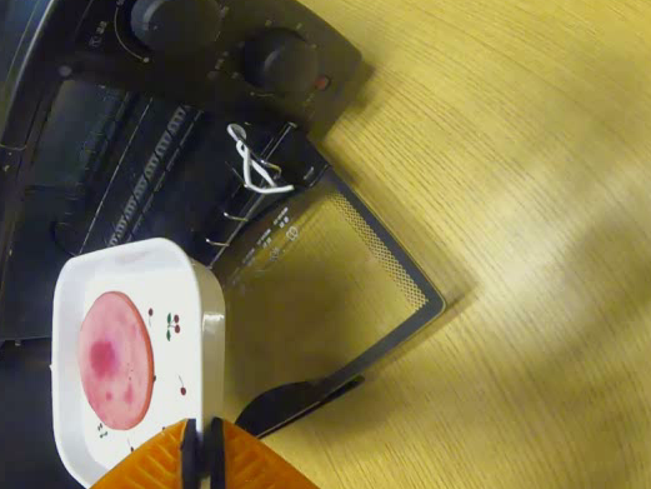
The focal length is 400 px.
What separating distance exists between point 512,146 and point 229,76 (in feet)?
0.502

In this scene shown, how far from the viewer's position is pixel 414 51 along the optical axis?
0.231 metres

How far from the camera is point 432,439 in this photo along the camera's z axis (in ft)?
0.616

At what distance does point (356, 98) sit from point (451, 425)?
0.762ft

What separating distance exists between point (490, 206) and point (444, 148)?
0.047m

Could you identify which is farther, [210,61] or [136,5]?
[210,61]

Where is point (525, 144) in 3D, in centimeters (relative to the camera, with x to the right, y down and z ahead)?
(11.0, -5.9, 18.9)

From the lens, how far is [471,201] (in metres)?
0.204

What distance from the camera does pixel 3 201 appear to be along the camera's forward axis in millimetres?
143

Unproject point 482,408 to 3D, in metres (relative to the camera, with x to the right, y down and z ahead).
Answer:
(0.086, 0.091, 0.178)

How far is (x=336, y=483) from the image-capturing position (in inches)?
8.36

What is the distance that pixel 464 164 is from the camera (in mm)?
210

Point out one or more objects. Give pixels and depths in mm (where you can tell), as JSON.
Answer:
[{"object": "light wooden table", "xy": [567, 213]}, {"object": "white square plate", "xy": [190, 302]}, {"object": "black toaster oven", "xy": [143, 89], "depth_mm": 159}]

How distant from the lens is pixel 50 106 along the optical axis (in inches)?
5.09

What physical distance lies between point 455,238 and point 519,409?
0.350 feet

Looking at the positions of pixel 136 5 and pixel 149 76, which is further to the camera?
pixel 149 76

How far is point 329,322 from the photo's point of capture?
0.778 feet
